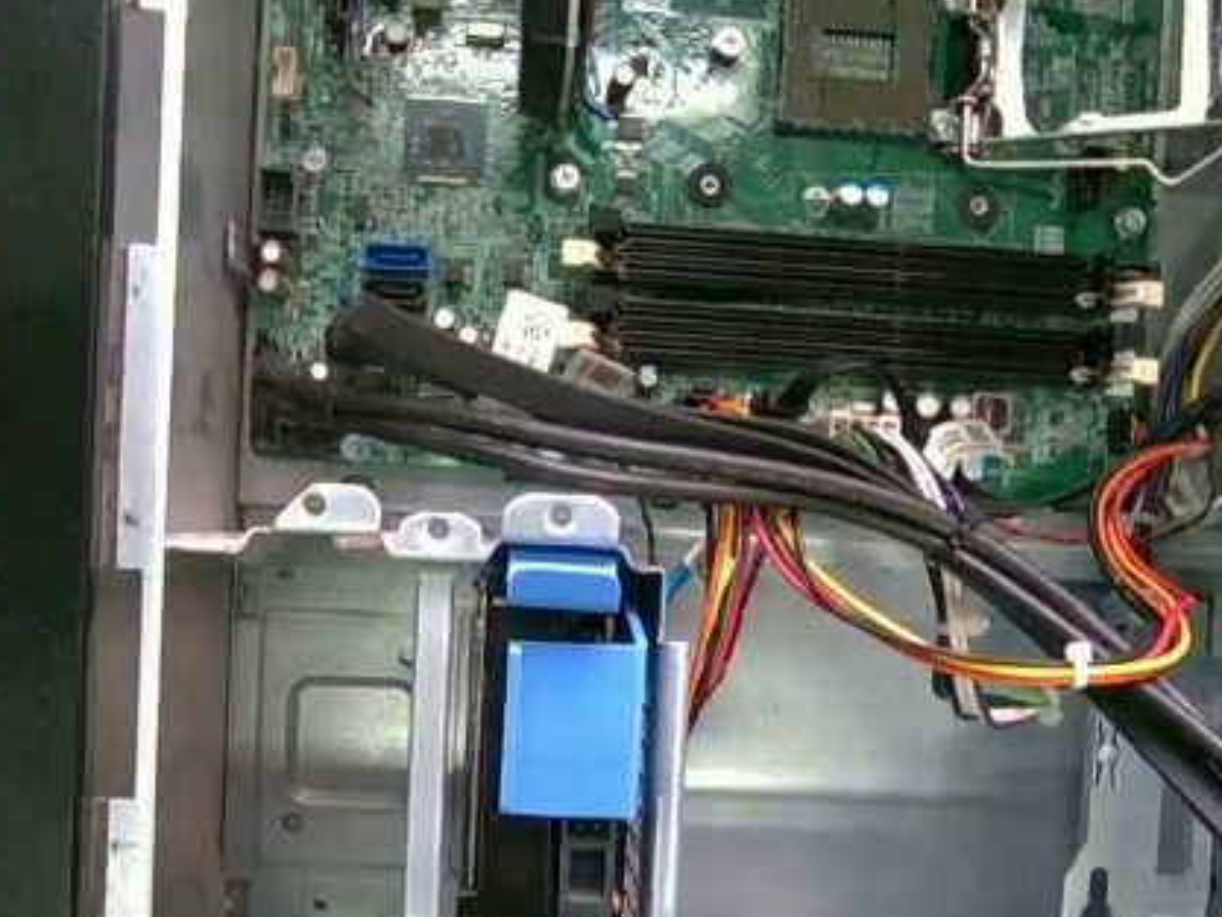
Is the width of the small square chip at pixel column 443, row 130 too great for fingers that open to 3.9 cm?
No
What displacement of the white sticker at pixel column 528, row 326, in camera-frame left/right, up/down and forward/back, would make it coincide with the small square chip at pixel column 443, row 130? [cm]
2.5 cm to the left, then 6.7 cm up, then 6.6 cm forward
